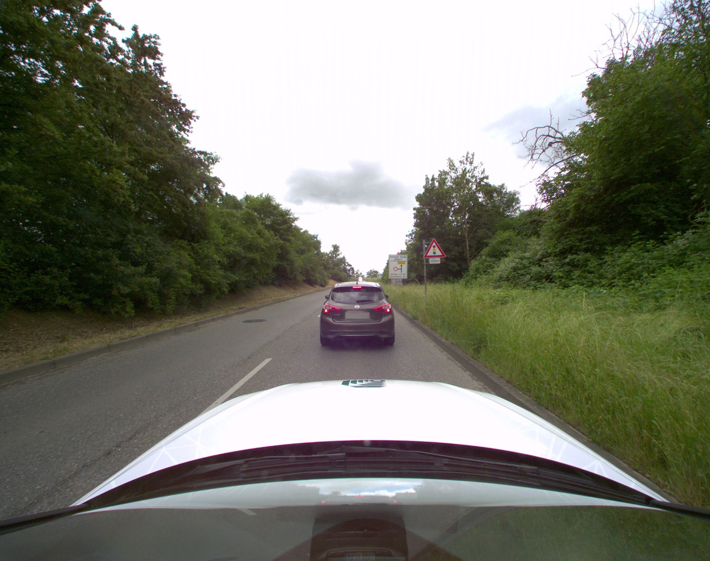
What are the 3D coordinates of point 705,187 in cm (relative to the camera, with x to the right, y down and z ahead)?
(1157, -302, 890)

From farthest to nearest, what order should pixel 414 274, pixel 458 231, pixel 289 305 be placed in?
pixel 414 274, pixel 458 231, pixel 289 305

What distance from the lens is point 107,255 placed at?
760 cm

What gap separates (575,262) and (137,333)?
16213 mm

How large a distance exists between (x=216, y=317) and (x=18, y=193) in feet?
19.9

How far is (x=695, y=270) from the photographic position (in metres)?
6.44

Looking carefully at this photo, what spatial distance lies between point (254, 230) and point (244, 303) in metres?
4.59

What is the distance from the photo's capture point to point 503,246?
21.6 metres

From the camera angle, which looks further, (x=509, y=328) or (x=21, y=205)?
(x=21, y=205)

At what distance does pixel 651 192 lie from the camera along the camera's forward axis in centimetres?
1007

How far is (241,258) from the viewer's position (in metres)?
14.8

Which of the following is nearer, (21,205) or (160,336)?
(21,205)

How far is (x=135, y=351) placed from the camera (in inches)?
228

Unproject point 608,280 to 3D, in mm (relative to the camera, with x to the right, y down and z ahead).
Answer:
(9413, 55, 10064)

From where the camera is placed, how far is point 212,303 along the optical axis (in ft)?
43.7

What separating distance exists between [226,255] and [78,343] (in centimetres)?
816

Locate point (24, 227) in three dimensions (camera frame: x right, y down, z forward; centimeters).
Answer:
(-805, -122, 638)

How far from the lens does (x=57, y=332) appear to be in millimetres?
6424

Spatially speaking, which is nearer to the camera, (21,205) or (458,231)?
(21,205)

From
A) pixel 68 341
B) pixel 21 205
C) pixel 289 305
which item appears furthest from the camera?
pixel 289 305

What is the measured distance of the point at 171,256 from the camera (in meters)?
10.2

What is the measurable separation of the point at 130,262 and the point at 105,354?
15.4 feet

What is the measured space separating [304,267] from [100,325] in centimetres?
2658
